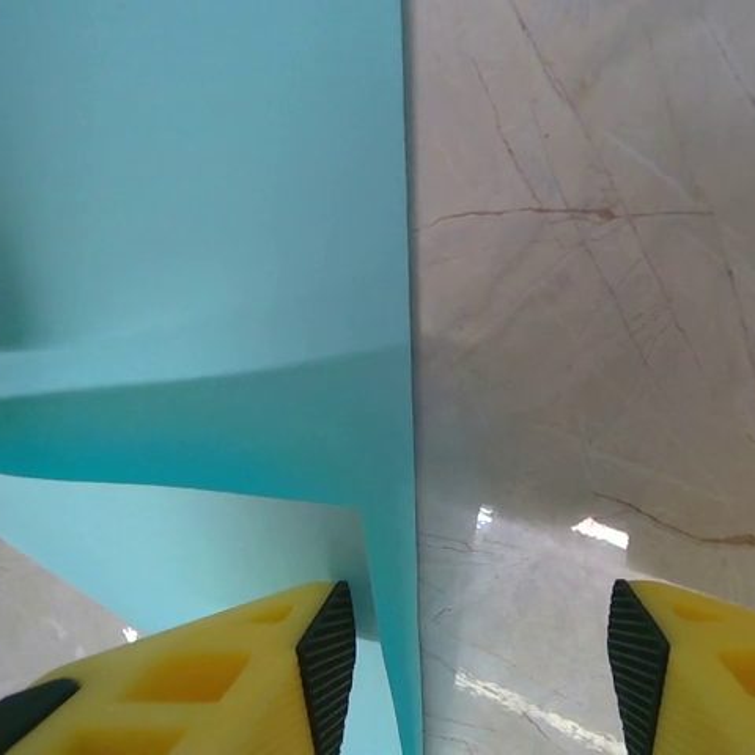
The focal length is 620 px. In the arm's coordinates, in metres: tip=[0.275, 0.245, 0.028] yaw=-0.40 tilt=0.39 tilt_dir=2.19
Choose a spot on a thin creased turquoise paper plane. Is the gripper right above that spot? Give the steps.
Thin creased turquoise paper plane: pixel (192, 203)
Going straight down, the gripper lands at: (514, 551)
Offset right in the image ≈ -0.059 m
Offset up in the image ≈ 0.061 m
Image right, in the arm's axes = (cos(yaw), sin(yaw)) = (cos(-0.40), sin(-0.40)) = (0.921, -0.389)
Image up, in the arm's axes = (-sin(yaw), cos(yaw)) = (0.389, 0.921)
Move = offset right · image right + offset up · image up = -0.059 · (0.921, -0.389) + 0.061 · (0.389, 0.921) = (-0.031, 0.079) m
Goal = tip + move = (0.275, 0.245) + (-0.031, 0.079) = (0.244, 0.324) m
Distance to move = √((-0.031)² + 0.079²) = 0.085 m
Lined up (within 0.02 m)? 0.085 ≥ 0.02, so no
